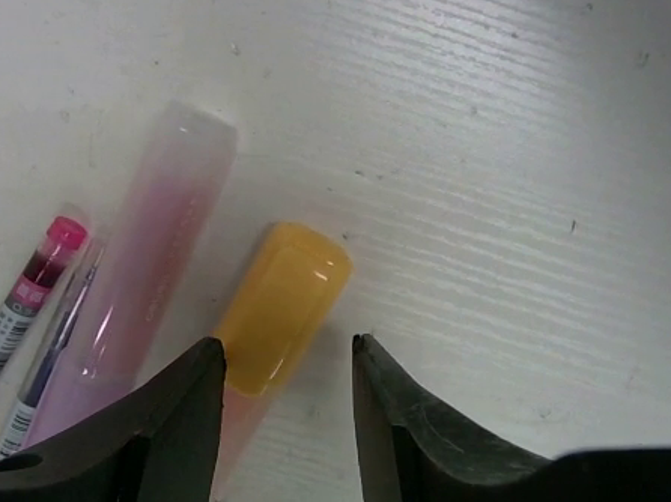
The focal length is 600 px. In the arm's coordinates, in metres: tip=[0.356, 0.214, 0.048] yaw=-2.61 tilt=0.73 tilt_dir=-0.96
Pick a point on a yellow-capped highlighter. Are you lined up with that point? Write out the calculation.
Yellow-capped highlighter: at (300, 271)
Going straight down, the gripper lands at: (289, 342)
Error right in the image ≈ 0.003 m
Error up in the image ≈ 0.019 m
Image right, in the arm's axes = (cos(yaw), sin(yaw)) = (cos(-2.61), sin(-2.61)) = (-0.862, -0.507)
Image up, in the arm's axes = (-sin(yaw), cos(yaw)) = (0.507, -0.862)
Move = error right × image right + error up × image up = 0.003 × (-0.862, -0.507) + 0.019 × (0.507, -0.862) = (0.007, -0.018) m
Goal = tip + move = (0.356, 0.214) + (0.007, -0.018) = (0.363, 0.196) m
Distance to move = √(0.007² + (-0.018)²) = 0.019 m
Lined up (within 0.02 m)? 0.019 < 0.02, so yes
